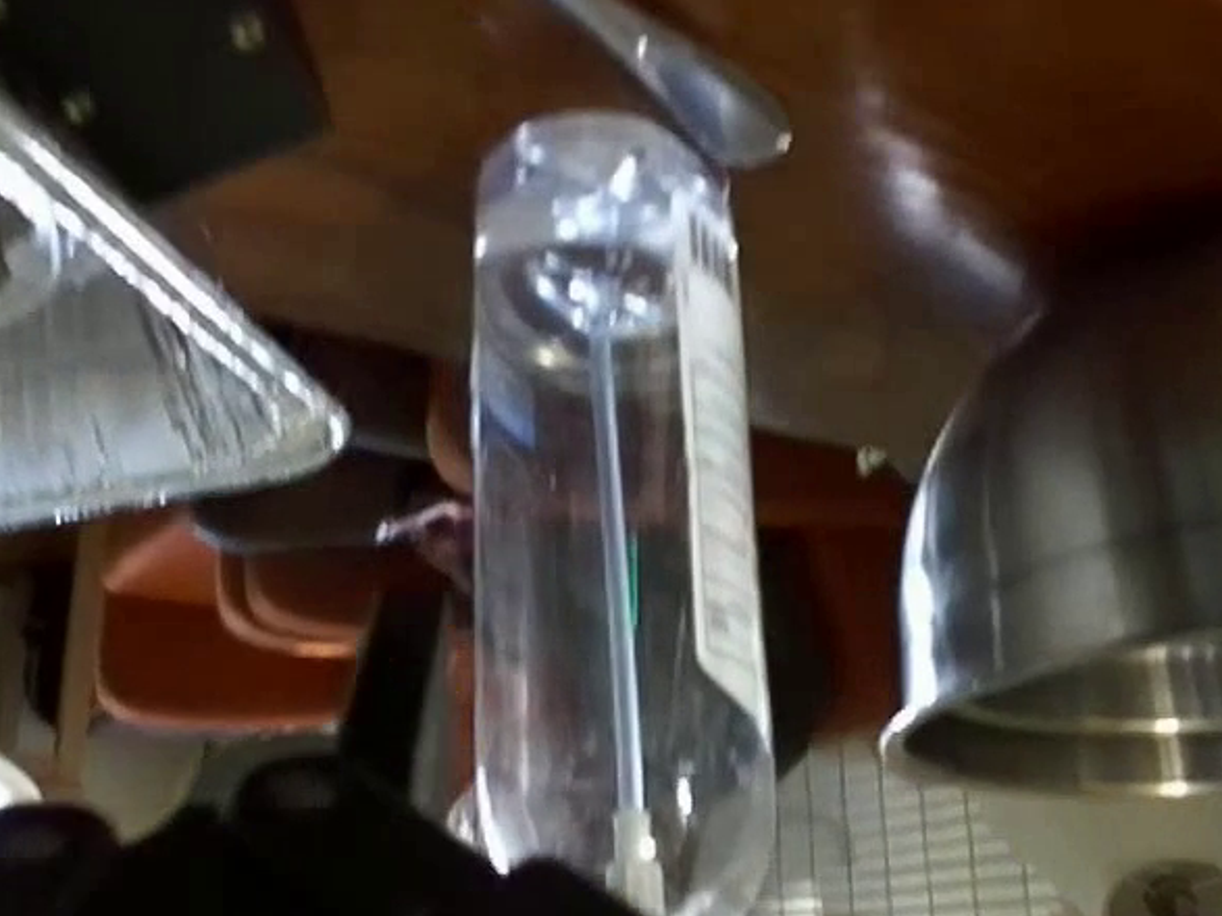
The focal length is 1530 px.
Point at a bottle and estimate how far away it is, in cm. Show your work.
Location: (617, 517)
Endpoints: (470, 533), (753, 530)
Size in pixels = sqrt((753 - 470)**2 + (533 - 530)**2) = 283 px
Physical size ~ 6.6 cm
Depth = focal length * physical size / size in pixels = 1530 * 6.6 / 283 = 35.7 cm
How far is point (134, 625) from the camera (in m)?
2.852
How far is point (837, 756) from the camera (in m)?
2.155
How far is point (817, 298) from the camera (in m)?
0.485
